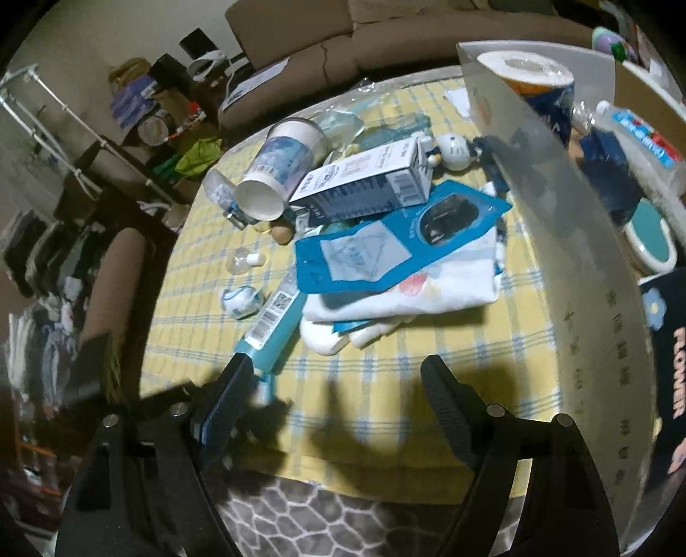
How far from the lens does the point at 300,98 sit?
779 millimetres

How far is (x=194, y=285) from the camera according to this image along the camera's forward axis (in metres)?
0.339

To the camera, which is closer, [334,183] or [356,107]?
[334,183]

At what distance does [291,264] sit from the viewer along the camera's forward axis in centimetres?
26.8

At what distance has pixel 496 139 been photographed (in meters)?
0.190

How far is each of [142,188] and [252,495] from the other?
148.6 centimetres

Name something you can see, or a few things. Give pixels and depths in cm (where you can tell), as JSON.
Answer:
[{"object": "blue pouch", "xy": [386, 244], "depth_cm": 18.5}, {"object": "white cloth", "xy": [429, 287], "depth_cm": 14.2}, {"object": "translucent bin wall", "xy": [579, 257]}, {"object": "tube", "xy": [275, 326], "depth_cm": 21.5}, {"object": "paper roll", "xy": [528, 73]}, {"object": "blue-white box", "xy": [365, 184], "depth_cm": 20.0}]

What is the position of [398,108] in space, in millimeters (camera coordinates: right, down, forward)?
(92, -264, 325)

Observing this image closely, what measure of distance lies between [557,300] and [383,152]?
17.8 centimetres

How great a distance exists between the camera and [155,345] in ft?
1.082

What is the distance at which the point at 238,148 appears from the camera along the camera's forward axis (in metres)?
0.502

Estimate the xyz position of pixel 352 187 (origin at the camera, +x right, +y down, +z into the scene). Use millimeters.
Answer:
(12, -80, 207)

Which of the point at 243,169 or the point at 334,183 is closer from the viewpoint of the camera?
the point at 334,183

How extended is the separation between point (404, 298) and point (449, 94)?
346 mm

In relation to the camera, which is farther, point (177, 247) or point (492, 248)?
point (177, 247)

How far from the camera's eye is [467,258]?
0.139m

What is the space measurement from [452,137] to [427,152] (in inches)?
1.29

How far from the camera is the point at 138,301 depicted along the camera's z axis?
0.690m
